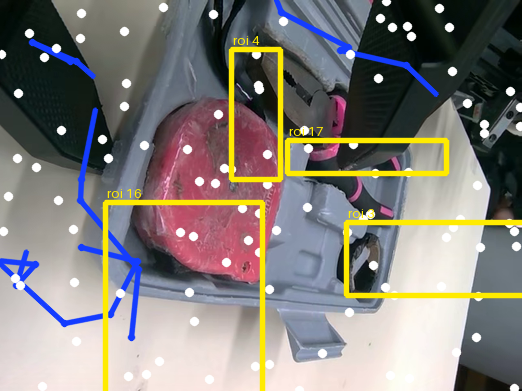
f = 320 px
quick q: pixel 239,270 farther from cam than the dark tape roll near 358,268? no
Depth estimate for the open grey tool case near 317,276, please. 17.2 centimeters
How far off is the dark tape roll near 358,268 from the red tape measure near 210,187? 13.5 centimeters
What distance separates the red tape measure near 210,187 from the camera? 9.5 centimeters
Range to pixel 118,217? 7.8 centimeters
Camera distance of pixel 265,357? 16.6 centimeters
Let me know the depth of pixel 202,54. 10.8 centimeters
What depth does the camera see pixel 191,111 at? 8.9 centimeters
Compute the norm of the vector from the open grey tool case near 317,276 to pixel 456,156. 34.4 centimeters
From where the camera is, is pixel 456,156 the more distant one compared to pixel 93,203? yes
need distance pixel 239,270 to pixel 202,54 7.4 centimeters
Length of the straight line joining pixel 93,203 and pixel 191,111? 4.0 centimeters
